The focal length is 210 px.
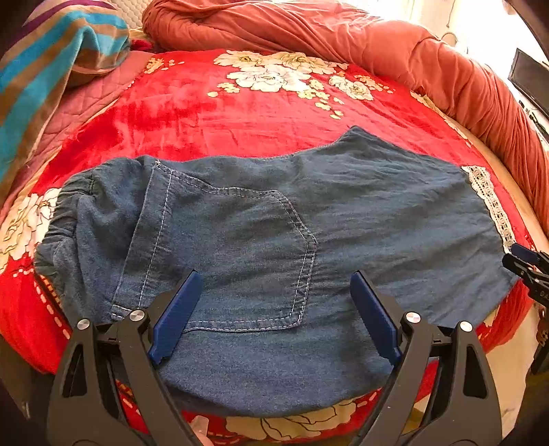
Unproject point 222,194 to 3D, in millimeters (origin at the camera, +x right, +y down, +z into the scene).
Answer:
(-35, -17, 140)

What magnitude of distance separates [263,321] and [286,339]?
0.015 metres

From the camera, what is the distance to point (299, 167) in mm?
166

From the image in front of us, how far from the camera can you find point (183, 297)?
8.5 centimetres

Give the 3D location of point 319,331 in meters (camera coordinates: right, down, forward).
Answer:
(0.024, 0.059, 0.098)

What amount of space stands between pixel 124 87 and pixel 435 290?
609 mm

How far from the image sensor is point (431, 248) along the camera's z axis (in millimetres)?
136

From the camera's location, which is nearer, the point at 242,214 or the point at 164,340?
the point at 164,340

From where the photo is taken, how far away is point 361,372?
0.083 metres

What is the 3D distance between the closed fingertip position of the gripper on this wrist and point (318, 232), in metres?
0.040

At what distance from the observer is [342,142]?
195mm

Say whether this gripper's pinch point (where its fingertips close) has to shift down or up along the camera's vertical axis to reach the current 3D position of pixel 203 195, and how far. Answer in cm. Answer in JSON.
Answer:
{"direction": "up", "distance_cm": 5.0}

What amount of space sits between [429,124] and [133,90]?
62.8 centimetres

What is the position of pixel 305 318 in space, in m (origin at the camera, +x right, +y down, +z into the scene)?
(0.017, 0.052, 0.102)

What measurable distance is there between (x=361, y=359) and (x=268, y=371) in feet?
0.164

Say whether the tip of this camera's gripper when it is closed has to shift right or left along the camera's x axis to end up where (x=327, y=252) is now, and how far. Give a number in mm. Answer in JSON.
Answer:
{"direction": "right", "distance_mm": 34}

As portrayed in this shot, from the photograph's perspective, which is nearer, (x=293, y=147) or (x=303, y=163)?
(x=303, y=163)

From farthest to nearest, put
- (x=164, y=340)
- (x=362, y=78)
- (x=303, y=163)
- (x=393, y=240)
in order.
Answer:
(x=362, y=78)
(x=303, y=163)
(x=393, y=240)
(x=164, y=340)

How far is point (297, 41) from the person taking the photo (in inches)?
17.20

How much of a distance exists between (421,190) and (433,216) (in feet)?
0.096

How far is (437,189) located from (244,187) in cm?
20.0

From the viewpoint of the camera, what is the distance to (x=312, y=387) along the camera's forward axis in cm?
7.6

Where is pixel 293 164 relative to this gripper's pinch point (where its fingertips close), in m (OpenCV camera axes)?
(0.016, -0.079, 0.037)

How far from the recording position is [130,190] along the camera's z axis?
10.0 centimetres

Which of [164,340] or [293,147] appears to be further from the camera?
[293,147]

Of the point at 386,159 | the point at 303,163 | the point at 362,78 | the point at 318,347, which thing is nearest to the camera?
the point at 318,347

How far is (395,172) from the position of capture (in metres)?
0.185
